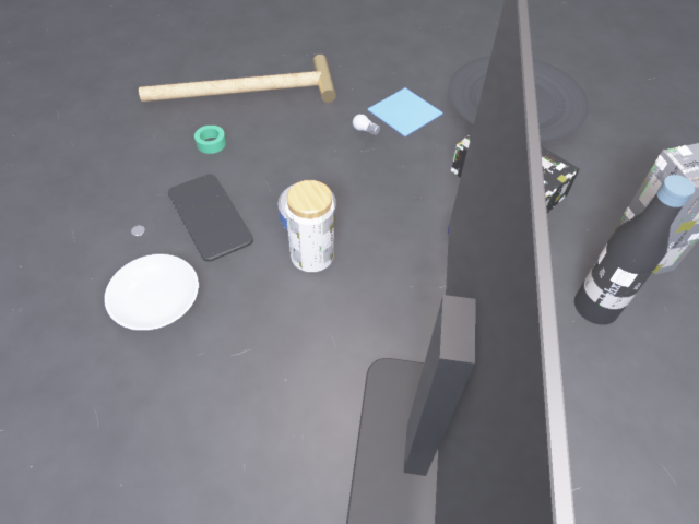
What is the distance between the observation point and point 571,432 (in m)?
0.659

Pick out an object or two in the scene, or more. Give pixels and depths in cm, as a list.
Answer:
- bottle (631,254): 63.9 cm
- phone (210,217): 83.6 cm
- hammer (247,84): 101.1 cm
- jar (310,225): 70.4 cm

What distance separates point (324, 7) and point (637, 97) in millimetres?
657

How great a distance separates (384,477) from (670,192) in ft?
1.387

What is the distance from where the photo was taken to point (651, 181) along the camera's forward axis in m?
0.708

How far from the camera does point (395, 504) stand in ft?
1.960

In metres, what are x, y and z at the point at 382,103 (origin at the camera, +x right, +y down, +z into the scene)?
(0.060, -0.286, 1.016)

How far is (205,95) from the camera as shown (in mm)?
1014

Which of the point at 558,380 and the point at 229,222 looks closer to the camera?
the point at 558,380

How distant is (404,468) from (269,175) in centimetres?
50.4

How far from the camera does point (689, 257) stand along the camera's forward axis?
0.820 metres

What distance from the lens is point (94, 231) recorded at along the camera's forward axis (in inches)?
32.51

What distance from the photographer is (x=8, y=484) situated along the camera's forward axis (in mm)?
612

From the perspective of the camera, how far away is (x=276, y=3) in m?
1.217

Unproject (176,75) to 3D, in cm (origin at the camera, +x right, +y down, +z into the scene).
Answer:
(-32.4, -34.9, 105.6)

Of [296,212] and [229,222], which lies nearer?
[296,212]

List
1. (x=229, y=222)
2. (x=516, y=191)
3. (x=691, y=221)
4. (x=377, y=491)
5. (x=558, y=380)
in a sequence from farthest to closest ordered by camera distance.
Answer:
(x=229, y=222), (x=691, y=221), (x=377, y=491), (x=516, y=191), (x=558, y=380)

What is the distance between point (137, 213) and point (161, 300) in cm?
17.2
